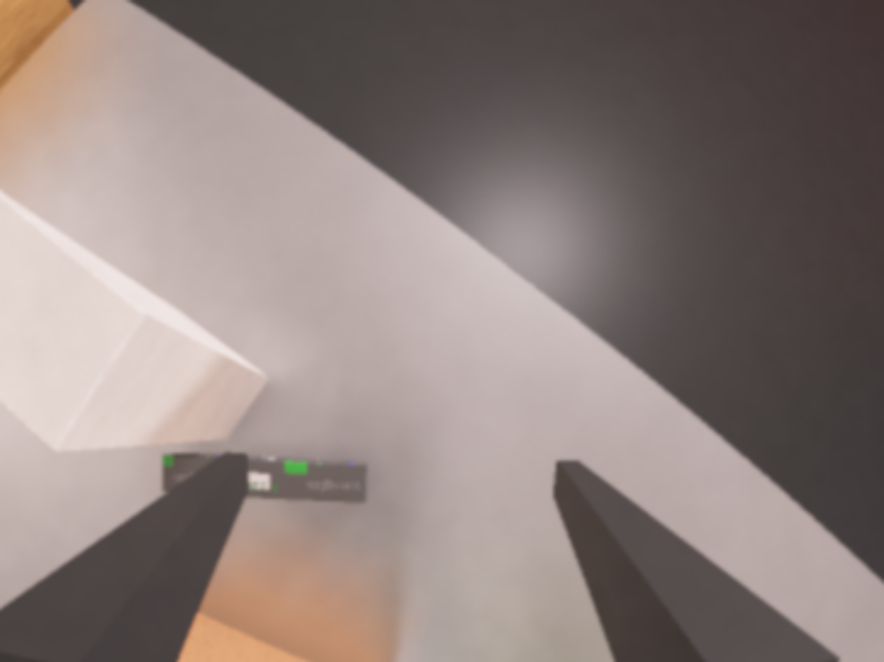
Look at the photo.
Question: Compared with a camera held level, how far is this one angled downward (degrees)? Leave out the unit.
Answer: 79

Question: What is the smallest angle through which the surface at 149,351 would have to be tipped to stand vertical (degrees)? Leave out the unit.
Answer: 0

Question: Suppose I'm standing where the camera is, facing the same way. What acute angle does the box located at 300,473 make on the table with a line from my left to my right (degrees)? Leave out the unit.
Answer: 1

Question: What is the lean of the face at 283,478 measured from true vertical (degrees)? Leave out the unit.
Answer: 90

